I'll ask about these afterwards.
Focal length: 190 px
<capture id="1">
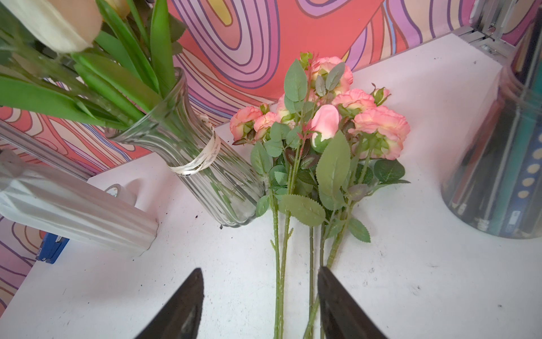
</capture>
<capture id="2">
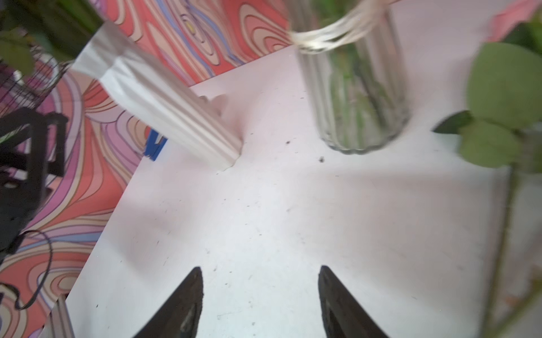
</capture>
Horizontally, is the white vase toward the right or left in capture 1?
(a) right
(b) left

(b)

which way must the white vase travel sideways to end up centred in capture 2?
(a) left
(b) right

(b)

